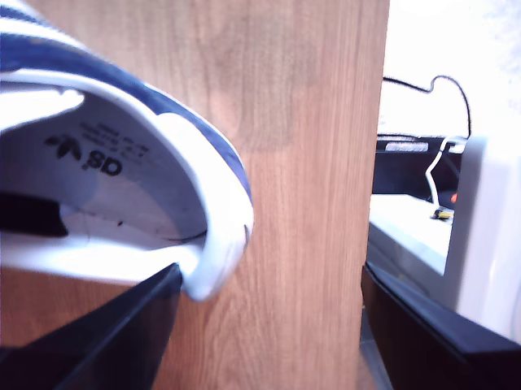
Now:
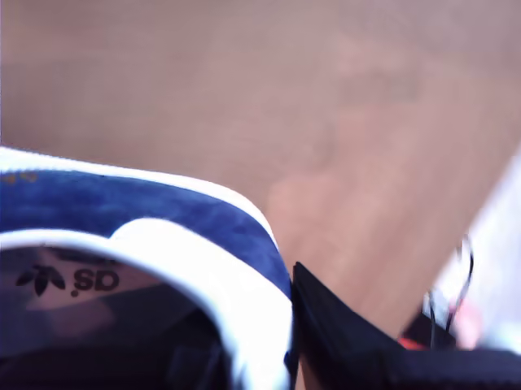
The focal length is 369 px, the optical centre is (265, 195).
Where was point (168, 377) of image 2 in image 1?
on the gripper
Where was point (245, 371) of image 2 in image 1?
moved
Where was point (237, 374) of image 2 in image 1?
moved
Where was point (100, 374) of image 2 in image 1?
on the gripper
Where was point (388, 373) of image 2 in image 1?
on the gripper
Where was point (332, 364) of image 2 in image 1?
on the gripper
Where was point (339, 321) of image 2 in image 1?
on the gripper
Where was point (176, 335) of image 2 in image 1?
on the gripper
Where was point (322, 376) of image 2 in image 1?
on the gripper
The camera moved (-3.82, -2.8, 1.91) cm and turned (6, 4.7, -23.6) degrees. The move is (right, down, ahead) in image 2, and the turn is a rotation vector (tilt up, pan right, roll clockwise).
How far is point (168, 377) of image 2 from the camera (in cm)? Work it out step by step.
In image 1: it moves with the camera, so can't triangulate
Depth ≈ 5.2 cm
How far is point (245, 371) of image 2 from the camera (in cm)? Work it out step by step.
In image 1: it moved, so can't triangulate
Depth ≈ 7.7 cm
